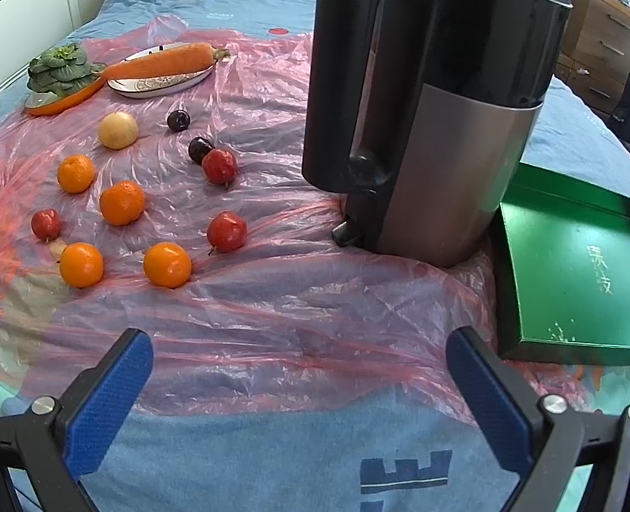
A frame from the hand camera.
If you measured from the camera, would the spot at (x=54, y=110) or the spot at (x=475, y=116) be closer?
The spot at (x=475, y=116)
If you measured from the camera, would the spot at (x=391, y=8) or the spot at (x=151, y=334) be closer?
The spot at (x=391, y=8)
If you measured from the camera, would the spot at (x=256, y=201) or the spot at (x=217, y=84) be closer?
The spot at (x=256, y=201)
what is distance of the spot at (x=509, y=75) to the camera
~6.0 in
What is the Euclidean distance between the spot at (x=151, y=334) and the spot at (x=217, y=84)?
~13.9 in
